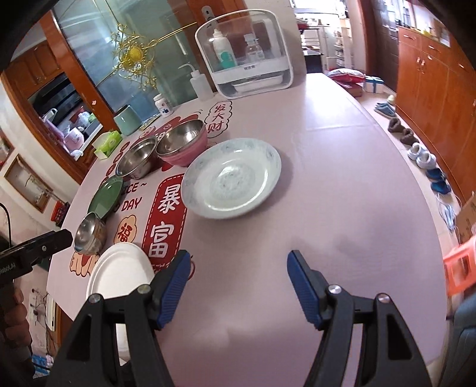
Q1. Does the white plate seen at (232,178) measure narrower than 7 cm? Write 1 for yes and 0 for no.
A1. 0

Q2. Which way does the teal canister seen at (128,121) need to move relative to the camera to reach the white plate seen at (232,178), farther or closer?
A2. Closer

Q3. Which way along the image's horizontal axis does the white plate seen at (232,178) need to go to meet the teal canister seen at (128,121)? Reply with left or right.
A3. Left

